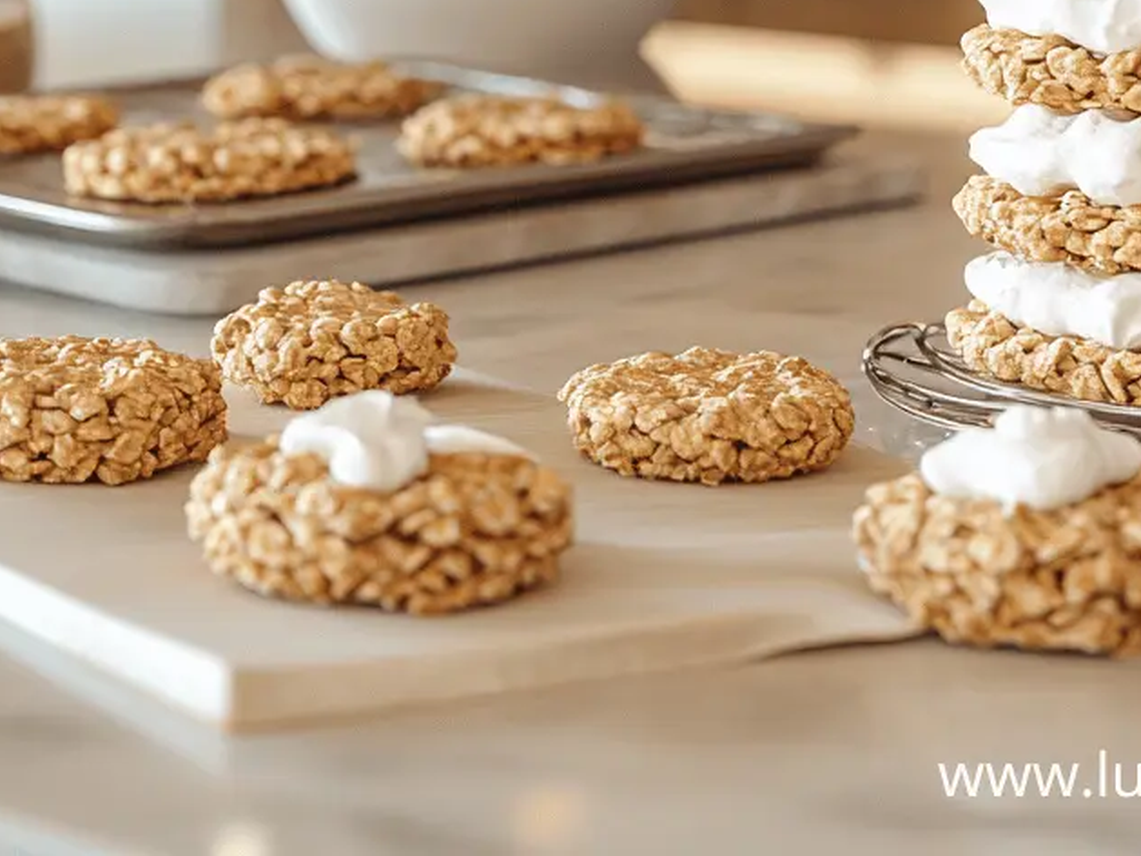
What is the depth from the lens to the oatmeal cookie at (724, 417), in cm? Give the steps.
Edge pixels: (565, 415), (854, 415)
True span parallel to the image plane: about 6.4 cm
Span in pixels = 854 - 565 = 289 px
Focal length: about 4230 px
Distance from the camera = focal length * true span / span in pixels = 4230 * 6.4 / 289 = 93.7 cm
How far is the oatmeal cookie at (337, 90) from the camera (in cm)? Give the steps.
Edge pixels: (202, 87), (440, 93)
True span parallel to the image plane: about 7.4 cm
Span in pixels = sqrt((440 - 202)^2 + (93 - 87)^2) = 238 px
Distance from the camera = focal length * true span / span in pixels = 4230 * 7.4 / 238 = 131.5 cm
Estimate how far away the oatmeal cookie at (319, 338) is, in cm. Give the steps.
Edge pixels: (213, 359), (449, 324)
True span parallel to the image plane: about 5.6 cm
Span in pixels = sqrt((449 - 213)^2 + (359 - 324)^2) = 239 px
Distance from the camera = focal length * true span / span in pixels = 4230 * 5.6 / 239 = 99.1 cm
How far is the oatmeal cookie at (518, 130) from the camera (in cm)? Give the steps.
Edge pixels: (400, 130), (642, 130)
True span parallel to the image plane: about 7.0 cm
Span in pixels = 642 - 400 = 242 px
Distance from the camera = focal length * true span / span in pixels = 4230 * 7.0 / 242 = 122.4 cm
